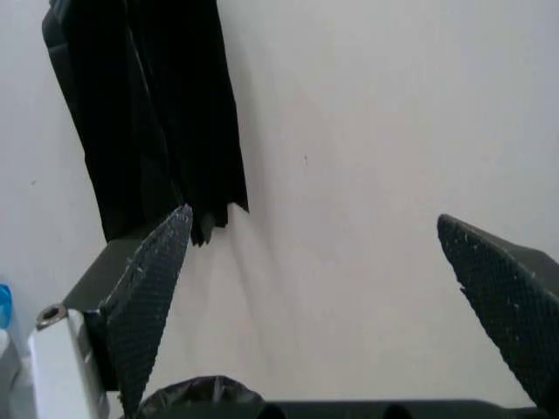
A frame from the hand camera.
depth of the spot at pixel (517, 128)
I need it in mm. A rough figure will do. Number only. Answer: 393
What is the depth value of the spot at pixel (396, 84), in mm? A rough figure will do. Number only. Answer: 402
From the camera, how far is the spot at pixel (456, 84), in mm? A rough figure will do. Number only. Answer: 391
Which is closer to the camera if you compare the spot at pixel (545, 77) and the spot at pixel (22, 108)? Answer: spot at pixel (545, 77)
